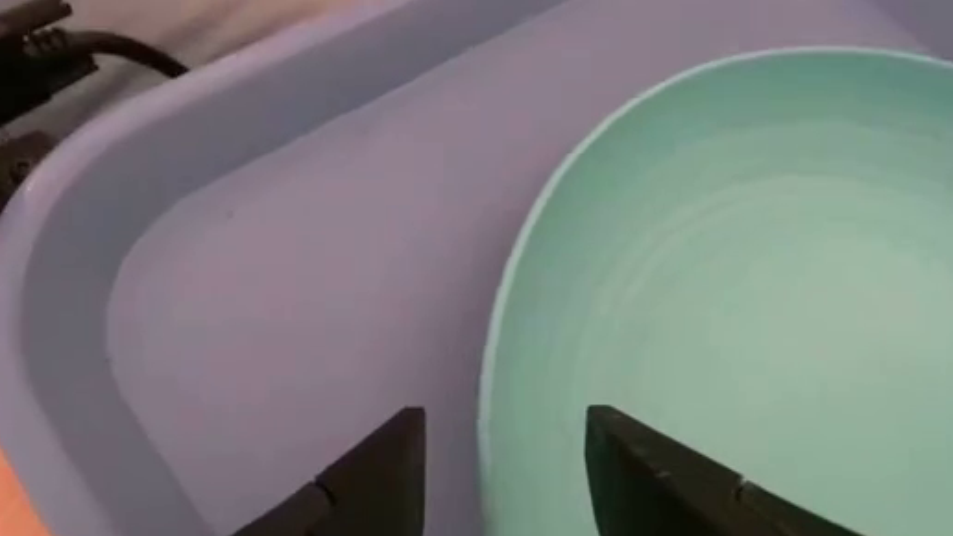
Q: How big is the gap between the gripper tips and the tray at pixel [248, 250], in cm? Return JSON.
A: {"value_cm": 10.0}
